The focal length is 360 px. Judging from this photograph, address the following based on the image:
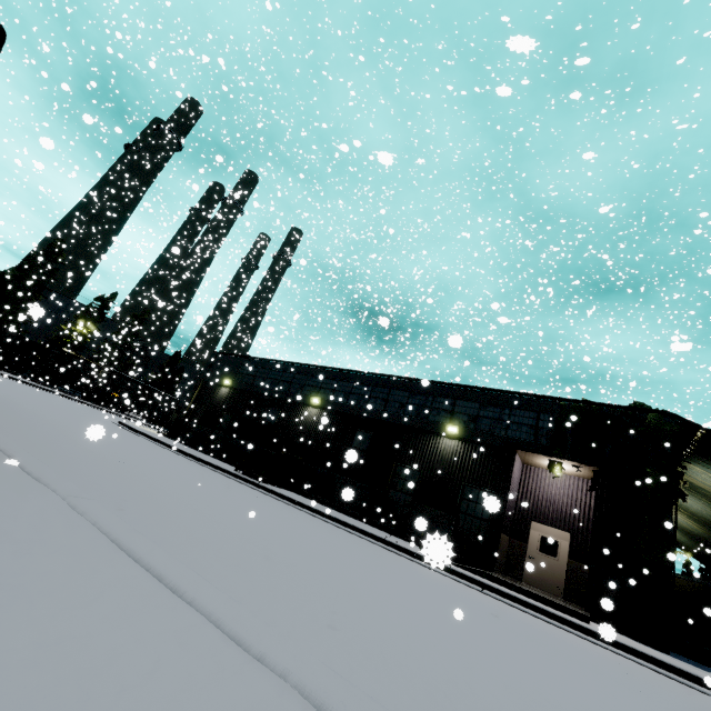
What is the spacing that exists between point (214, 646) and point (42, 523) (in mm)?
1722

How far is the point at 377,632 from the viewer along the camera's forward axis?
153 inches

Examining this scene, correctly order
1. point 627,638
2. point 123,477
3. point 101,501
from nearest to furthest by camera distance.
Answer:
point 101,501
point 123,477
point 627,638

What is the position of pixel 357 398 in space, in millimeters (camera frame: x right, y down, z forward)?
(101, 2589, 21516)

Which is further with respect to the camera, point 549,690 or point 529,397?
point 529,397

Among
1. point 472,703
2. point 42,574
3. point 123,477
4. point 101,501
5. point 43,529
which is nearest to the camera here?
point 42,574

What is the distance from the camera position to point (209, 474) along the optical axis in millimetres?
14641

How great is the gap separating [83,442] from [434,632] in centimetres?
1009

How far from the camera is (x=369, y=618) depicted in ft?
14.1

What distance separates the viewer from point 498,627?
6.69 meters

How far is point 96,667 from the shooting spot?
1.42 metres

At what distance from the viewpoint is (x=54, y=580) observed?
193 cm

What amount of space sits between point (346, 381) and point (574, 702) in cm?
1888

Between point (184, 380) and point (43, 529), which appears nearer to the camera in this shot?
point (43, 529)

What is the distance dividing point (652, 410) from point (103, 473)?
17905mm

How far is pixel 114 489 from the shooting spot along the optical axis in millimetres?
5816

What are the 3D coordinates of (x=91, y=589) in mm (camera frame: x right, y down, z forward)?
(-1461, 1295, 1969)

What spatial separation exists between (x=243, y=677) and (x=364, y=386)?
65.6ft

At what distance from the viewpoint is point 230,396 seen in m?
27.2

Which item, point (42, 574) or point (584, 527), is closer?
point (42, 574)

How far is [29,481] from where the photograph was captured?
11.4 feet

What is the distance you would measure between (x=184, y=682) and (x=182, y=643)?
1.07 feet

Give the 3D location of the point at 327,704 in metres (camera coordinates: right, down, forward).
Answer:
(-0.14, 1.68, 1.71)
